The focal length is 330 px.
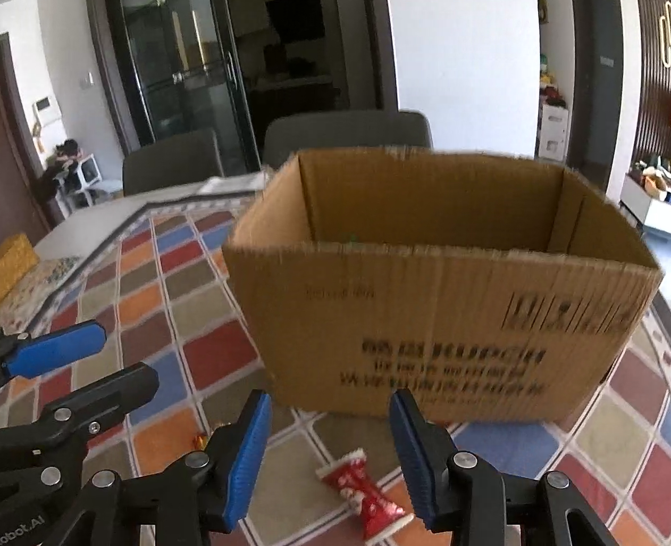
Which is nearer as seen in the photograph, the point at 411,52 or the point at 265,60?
the point at 411,52

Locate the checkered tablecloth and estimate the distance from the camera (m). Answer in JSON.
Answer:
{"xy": [208, 353], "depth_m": 0.300}

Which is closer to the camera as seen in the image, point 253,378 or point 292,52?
point 253,378

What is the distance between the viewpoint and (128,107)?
4.872 ft

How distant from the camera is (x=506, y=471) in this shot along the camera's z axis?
17.6cm

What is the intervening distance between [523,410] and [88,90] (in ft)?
7.660

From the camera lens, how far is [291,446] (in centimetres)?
21.7

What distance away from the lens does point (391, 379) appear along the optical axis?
0.187 metres

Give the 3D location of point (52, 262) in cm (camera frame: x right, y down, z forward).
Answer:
(-68.0, -4.9, 57.5)

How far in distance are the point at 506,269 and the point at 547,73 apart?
414.2cm

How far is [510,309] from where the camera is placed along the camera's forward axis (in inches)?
5.31

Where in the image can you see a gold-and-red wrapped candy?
(199, 440)

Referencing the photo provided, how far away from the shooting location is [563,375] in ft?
0.511

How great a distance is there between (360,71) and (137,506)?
160.6 centimetres

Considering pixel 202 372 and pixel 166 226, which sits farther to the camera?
pixel 166 226

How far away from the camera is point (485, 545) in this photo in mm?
42

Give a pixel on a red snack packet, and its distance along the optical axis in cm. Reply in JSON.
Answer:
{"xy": [362, 496], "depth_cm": 16.5}

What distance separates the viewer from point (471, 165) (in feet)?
0.772

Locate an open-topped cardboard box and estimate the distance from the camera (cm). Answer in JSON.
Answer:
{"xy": [432, 315], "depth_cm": 14.7}

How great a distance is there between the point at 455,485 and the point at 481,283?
87mm

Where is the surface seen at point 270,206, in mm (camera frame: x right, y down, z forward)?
(-41, -43, 208)
